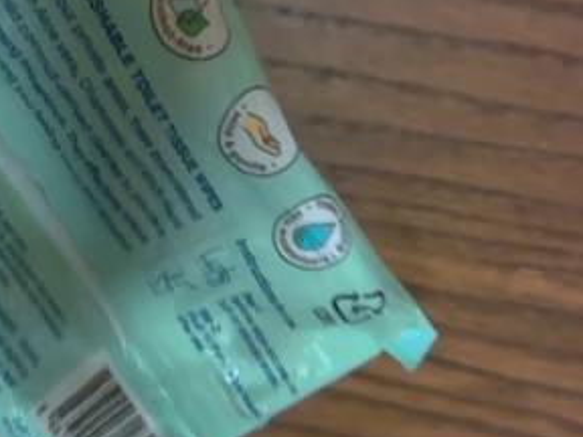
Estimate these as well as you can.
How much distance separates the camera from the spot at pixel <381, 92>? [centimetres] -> Approximately 12.5 cm
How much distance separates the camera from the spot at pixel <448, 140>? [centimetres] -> Approximately 13.1 cm
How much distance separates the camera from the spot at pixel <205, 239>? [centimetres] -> Approximately 11.2 cm
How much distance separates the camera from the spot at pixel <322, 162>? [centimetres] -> Approximately 12.6 cm
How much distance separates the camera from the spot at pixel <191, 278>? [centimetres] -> Approximately 11.3 cm
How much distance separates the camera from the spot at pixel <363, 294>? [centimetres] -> Approximately 12.2 cm
